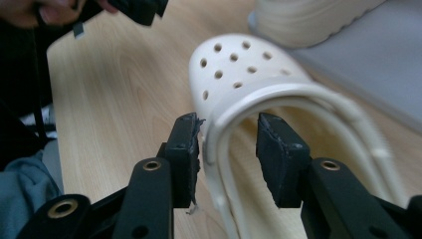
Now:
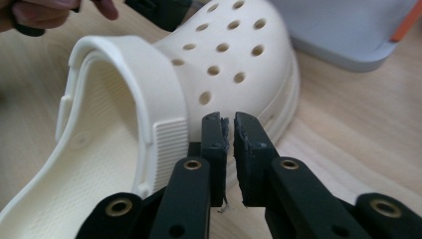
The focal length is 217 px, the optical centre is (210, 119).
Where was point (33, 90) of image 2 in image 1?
[104, 96]
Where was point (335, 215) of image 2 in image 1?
on the gripper
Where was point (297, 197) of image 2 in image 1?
on the gripper
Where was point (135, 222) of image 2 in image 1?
on the gripper
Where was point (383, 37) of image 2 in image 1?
out of view
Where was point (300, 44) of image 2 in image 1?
[367, 96]
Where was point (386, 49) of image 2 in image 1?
out of view
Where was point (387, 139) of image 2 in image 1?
out of view
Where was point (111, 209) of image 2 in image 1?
on the gripper
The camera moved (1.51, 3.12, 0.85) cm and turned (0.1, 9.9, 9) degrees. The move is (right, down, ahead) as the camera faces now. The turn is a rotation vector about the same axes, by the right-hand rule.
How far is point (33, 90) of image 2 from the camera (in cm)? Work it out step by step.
In image 1: (104, 96)
Lens distortion: small
With the camera's turn undone = (104, 96) rotated by (-0.1, -9.9, -9) degrees = (50, 116)
Shift in y = 116 − 90 = 26 px
Pixels from centre = 116 − 119 = -3 px
Depth = (focal length × move down − pixels from centre × move ahead) / shift = (217 × 3.12 − (-3) × 0.85) / 26 = (677.04 − (-2.55)) / 26 = 679.59 / 26 = 26.1 cm
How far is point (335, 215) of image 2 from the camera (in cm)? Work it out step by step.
In image 1: it moves with the camera, so can't triangulate
Estimated depth ≈ 5.0 cm
